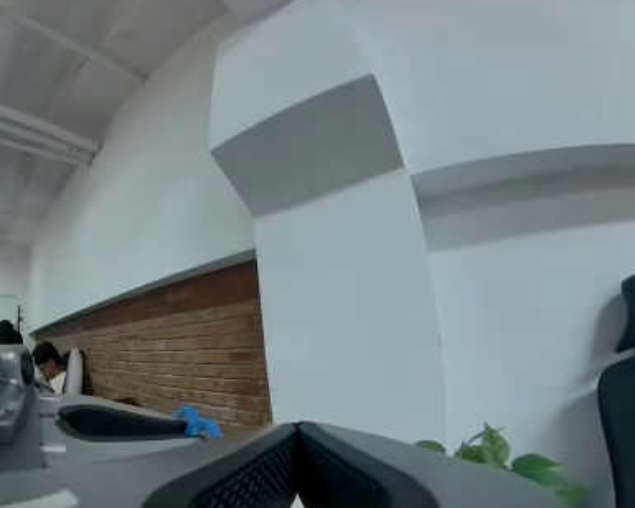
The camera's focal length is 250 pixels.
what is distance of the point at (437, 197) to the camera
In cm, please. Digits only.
66.4
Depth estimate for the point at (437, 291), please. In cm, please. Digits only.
61.8
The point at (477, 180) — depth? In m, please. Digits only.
0.589
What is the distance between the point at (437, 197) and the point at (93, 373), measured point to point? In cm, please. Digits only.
247.3
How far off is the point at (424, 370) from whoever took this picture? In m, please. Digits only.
0.428
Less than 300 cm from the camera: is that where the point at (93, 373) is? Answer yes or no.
Yes
